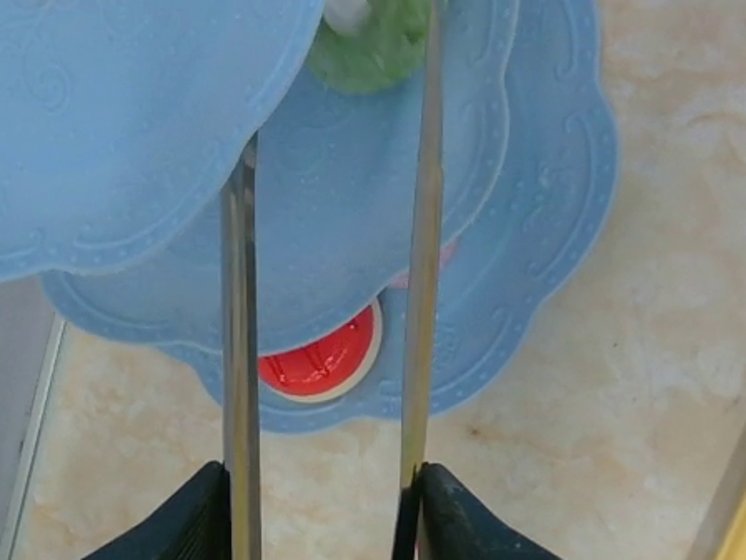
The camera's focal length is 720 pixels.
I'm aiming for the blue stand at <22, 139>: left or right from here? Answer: left
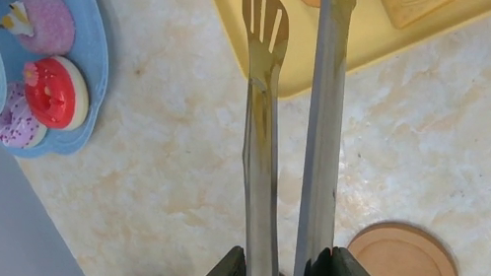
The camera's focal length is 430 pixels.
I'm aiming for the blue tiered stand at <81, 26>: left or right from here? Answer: left
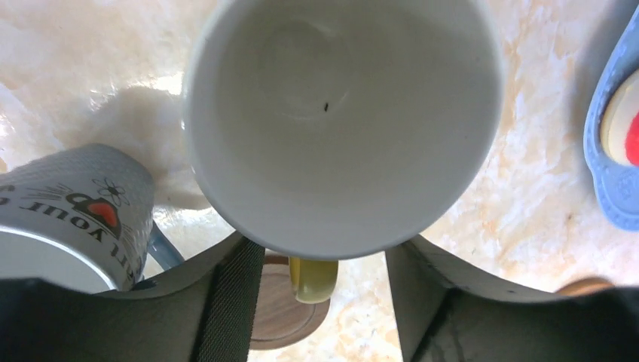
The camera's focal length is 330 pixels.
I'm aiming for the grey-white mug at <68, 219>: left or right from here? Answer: left
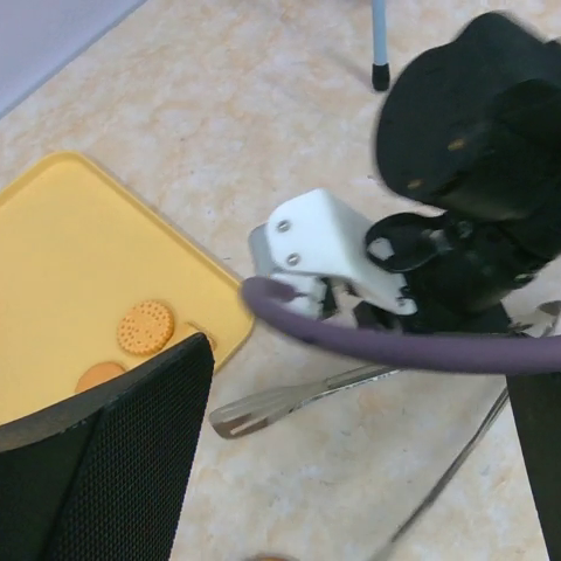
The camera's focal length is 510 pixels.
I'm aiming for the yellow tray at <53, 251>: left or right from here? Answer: left
